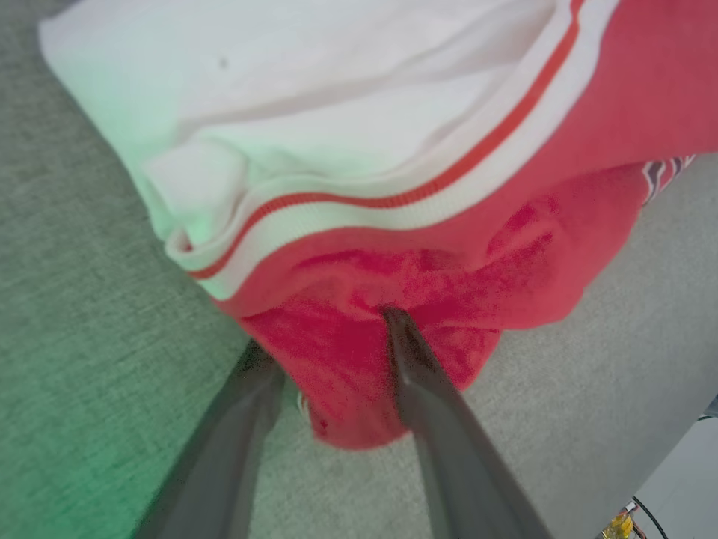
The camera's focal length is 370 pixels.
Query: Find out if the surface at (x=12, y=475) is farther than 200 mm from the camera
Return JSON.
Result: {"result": false}
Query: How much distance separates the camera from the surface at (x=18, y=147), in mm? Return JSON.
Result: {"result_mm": 73}
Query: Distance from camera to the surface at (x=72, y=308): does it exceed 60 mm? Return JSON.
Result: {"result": true}
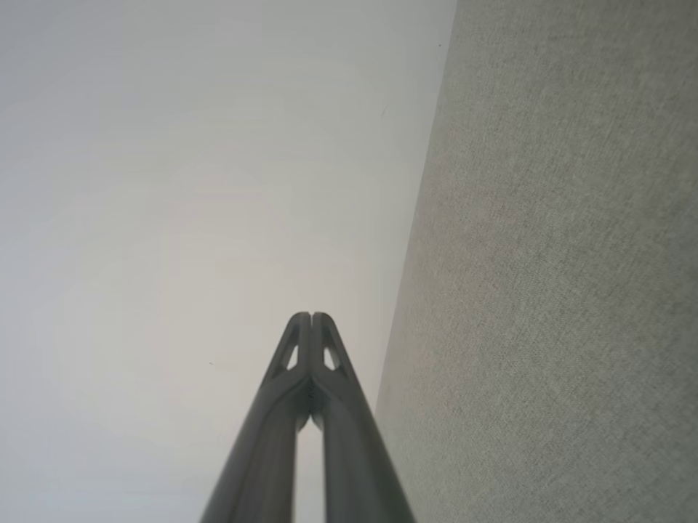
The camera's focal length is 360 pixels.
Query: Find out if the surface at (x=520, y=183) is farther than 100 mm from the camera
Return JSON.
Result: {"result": true}
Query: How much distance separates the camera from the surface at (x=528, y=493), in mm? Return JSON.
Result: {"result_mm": 197}
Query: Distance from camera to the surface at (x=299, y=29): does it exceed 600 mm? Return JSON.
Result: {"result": false}
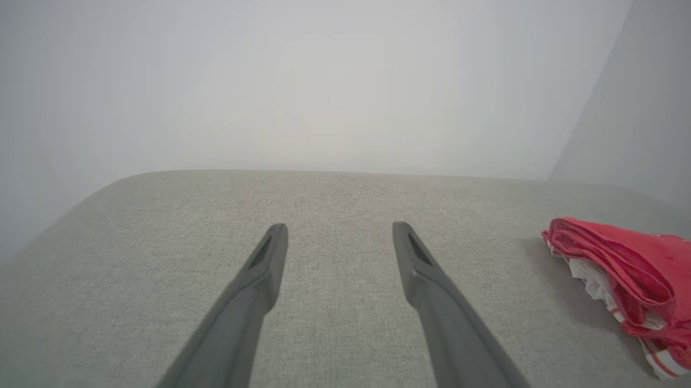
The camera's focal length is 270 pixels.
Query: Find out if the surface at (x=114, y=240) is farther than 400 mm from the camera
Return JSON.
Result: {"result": false}
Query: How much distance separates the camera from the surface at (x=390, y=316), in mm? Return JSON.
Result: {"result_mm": 199}
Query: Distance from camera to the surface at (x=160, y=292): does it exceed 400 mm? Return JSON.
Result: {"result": false}
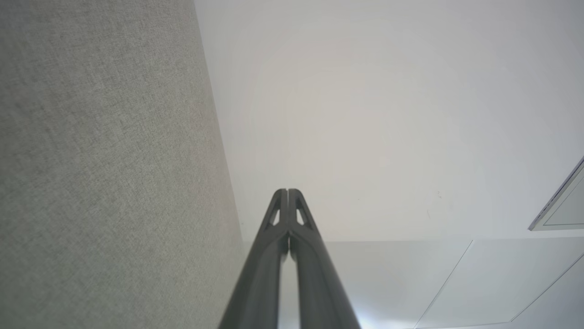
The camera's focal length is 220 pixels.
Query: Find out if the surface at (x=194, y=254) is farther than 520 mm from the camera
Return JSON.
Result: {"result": false}
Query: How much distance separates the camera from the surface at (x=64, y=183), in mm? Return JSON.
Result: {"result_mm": 116}
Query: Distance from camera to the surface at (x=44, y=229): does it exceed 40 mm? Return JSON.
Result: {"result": true}
